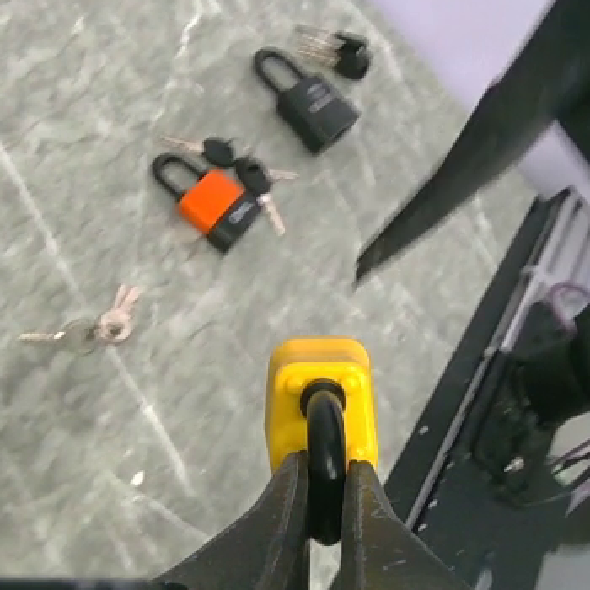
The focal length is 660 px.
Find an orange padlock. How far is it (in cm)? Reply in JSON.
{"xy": [216, 204], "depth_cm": 42.6}
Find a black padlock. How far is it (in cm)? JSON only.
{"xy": [314, 110], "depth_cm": 50.4}
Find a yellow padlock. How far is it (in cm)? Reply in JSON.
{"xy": [302, 363], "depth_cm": 15.6}
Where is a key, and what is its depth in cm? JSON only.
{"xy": [115, 322], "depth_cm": 38.2}
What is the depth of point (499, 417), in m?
0.537
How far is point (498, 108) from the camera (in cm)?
14.5
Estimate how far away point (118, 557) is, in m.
0.345
